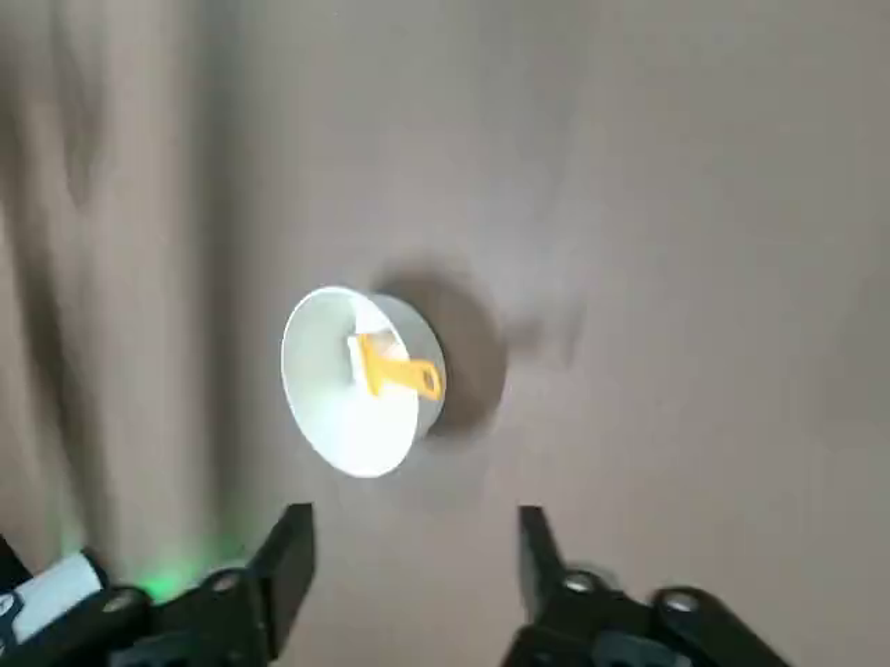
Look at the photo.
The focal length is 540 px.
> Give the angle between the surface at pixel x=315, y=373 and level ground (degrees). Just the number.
63
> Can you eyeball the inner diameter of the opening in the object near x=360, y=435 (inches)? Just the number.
4
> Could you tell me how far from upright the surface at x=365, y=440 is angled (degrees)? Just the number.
40
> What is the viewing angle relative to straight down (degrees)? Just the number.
38
